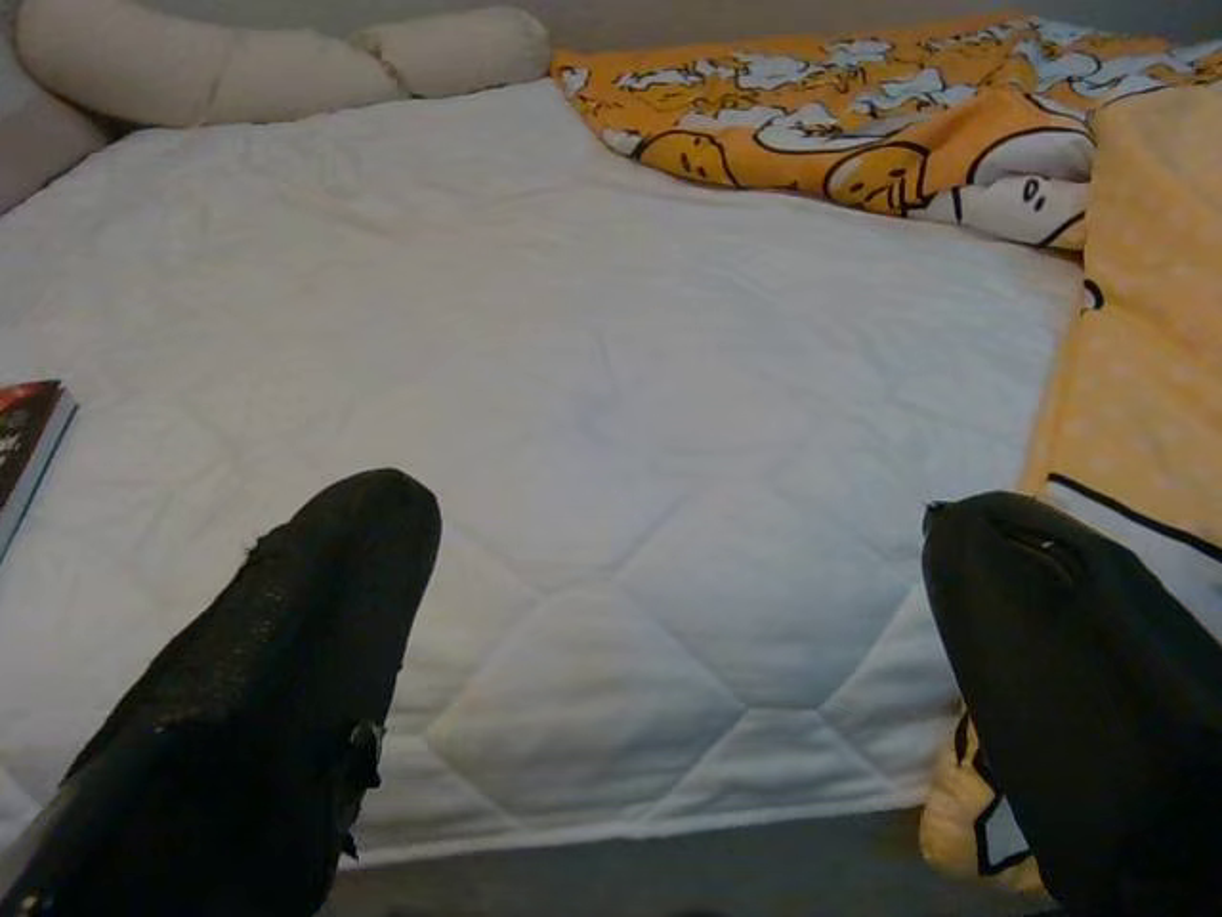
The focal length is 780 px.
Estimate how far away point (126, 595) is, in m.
0.395
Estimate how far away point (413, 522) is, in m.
0.095
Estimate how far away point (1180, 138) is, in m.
0.556
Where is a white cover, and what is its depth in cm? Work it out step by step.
Position in the image: (631, 478)
Edge pixels: (50, 472), (1016, 472)
Size in pixels = 1016 − 50 = 966 px
Physical size ≈ 56.7 cm
Distance from the camera = focal length × physical size / size in pixels = 780 × 56.7 / 966 = 45.8 cm
